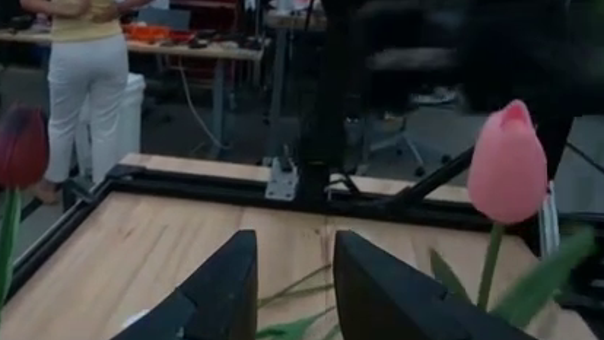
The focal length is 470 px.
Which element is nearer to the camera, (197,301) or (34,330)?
(197,301)

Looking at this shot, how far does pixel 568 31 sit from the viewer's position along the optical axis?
26.9 cm

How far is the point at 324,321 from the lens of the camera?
57.9 centimetres

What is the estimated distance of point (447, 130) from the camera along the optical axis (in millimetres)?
4070

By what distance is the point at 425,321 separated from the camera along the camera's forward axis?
2.60 inches

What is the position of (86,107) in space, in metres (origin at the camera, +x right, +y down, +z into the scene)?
(-1.065, -0.310, 2.243)

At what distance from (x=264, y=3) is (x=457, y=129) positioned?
7.168 ft

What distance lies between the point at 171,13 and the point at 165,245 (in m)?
2.683

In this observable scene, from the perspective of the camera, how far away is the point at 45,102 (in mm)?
3317

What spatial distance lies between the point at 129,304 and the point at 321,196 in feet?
1.300

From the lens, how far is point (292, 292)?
624 mm

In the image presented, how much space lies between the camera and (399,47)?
0.275 meters

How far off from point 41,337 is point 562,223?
81.7 centimetres

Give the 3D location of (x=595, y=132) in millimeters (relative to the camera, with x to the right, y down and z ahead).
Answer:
(2669, -345, 4548)

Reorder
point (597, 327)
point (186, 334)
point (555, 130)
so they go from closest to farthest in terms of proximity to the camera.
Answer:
point (186, 334) → point (597, 327) → point (555, 130)

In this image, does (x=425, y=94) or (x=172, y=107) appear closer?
(x=425, y=94)

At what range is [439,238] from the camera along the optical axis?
2.625 ft

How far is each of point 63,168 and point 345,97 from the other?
6.904ft

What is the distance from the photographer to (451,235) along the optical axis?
0.815m

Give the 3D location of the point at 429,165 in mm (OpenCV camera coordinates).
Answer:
(871, -29, 3358)

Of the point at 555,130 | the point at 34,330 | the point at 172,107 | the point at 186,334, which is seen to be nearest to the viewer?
the point at 186,334

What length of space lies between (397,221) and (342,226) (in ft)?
0.340

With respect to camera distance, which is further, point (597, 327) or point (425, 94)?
point (597, 327)
